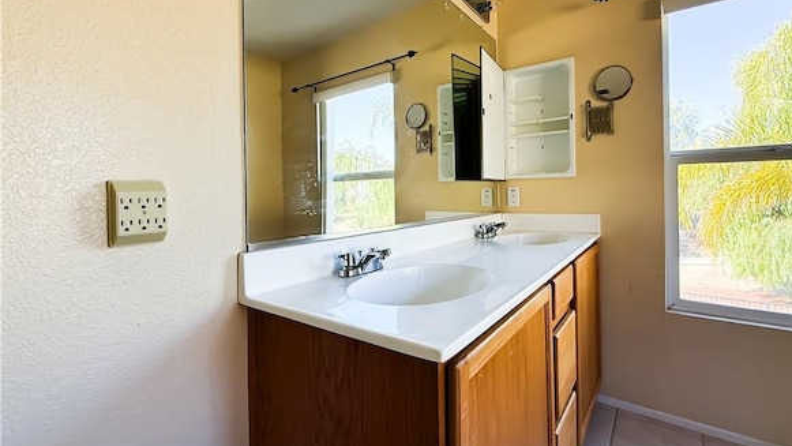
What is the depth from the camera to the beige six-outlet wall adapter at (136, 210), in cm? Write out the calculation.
Edges: (136, 180), (136, 244)
True span parallel to the image plane ≈ 12.5 cm
Apparent span = 244 - 180 = 64 px
Focal length ≈ 340 px
Distance = focal length * true span / apparent span = 340 * 12.5 / 64 = 66.4 cm
